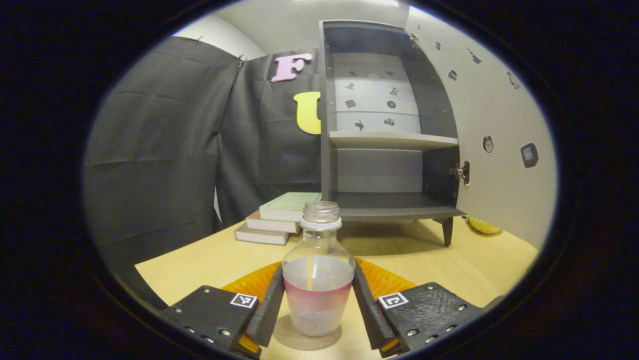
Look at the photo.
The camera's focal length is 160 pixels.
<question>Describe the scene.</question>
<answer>A gripper with dark jaws and orange parts is positioned around a clear bottle with a pink band on a light wooden table. Behind it are a few stacked books and a dark cabinet with its door open. Black fabric hangs at the left, with a pink letter F and a yellow letter beside the cabinet.</answer>
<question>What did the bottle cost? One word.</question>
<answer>Unknown</answer>
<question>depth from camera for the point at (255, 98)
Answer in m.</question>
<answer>About 0.837 m from the camera.</answer>
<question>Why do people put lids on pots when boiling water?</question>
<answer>A lid traps heat, so the water boils faster.</answer>
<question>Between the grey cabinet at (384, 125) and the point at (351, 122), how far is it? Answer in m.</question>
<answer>About 0.141 m, straight-line.</answer>
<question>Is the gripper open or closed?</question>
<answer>Open, around the bottle</answer>
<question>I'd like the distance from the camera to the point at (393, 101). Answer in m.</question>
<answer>Looks like 0.557 m.</answer>
